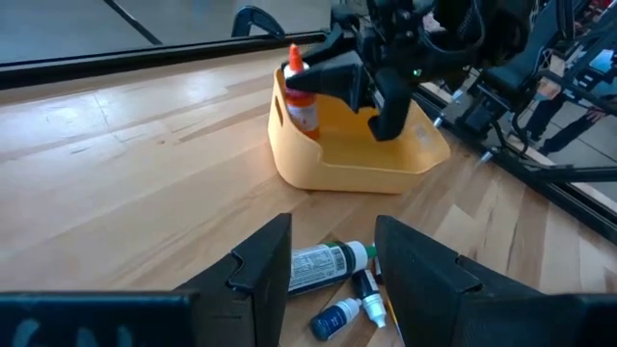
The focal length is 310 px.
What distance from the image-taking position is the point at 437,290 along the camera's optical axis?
0.220 ft

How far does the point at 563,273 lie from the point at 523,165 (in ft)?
0.715

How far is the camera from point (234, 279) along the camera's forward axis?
6.1 cm

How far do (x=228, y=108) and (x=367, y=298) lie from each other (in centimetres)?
29.6

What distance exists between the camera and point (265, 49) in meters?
0.586

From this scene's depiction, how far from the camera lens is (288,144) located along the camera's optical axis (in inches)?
12.66

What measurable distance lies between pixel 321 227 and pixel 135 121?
0.236 meters

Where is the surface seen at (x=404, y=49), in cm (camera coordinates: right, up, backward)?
(8.6, 11.6, -28.5)

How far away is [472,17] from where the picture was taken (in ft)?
0.914

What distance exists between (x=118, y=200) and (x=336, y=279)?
202 mm

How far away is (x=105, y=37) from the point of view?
2094 millimetres

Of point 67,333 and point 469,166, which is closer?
point 67,333

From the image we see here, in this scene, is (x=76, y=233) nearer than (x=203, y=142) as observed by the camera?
Yes

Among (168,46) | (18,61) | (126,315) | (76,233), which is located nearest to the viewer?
(126,315)

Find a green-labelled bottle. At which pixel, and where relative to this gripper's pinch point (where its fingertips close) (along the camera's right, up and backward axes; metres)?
(323, 265), offset (0.000, -0.054, -0.147)

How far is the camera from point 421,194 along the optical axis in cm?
43.2

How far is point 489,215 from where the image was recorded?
0.453 m

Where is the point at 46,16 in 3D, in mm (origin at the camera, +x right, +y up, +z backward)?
(-1724, 1040, -2021)
